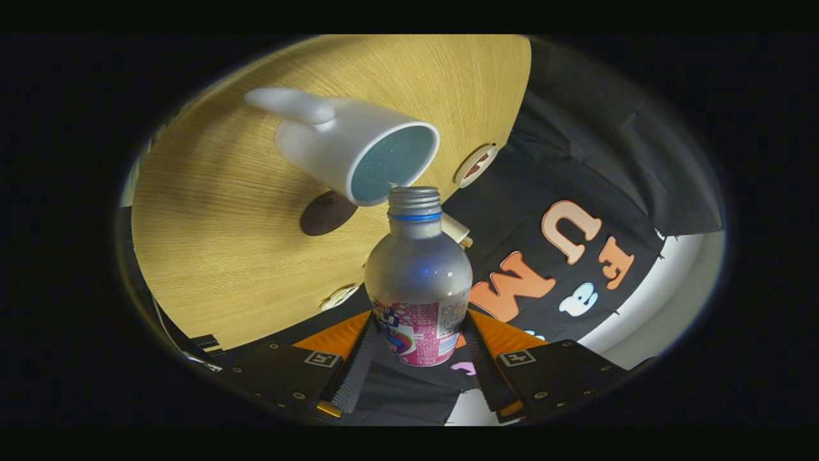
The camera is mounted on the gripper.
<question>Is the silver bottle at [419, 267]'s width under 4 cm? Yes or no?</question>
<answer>no</answer>
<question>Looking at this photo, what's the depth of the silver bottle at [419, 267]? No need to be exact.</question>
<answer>10 cm</answer>
